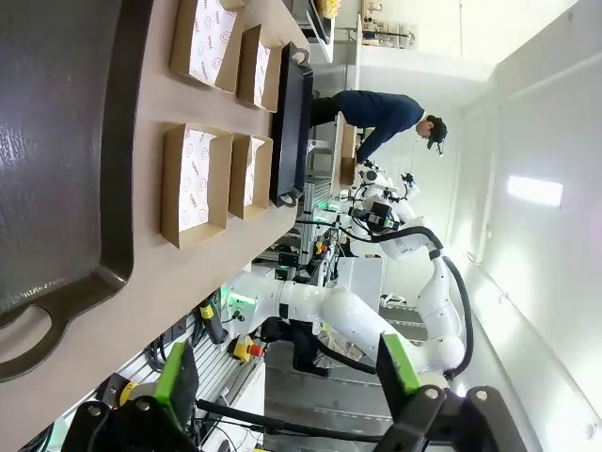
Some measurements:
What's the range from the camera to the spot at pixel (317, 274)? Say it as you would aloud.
Two hundred sixty-one centimetres
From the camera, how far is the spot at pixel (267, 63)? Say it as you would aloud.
Sixty-five centimetres
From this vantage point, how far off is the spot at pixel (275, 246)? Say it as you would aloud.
Two hundred seventy-four centimetres
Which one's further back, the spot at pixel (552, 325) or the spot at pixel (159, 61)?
The spot at pixel (552, 325)
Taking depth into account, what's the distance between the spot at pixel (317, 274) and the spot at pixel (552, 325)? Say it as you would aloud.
Two hundred one centimetres
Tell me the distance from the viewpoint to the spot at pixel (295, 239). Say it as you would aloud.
Two hundred seventy-two centimetres
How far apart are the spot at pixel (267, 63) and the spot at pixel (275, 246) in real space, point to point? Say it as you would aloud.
Two hundred fourteen centimetres
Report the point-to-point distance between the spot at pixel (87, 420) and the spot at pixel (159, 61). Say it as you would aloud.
Thirty-seven centimetres
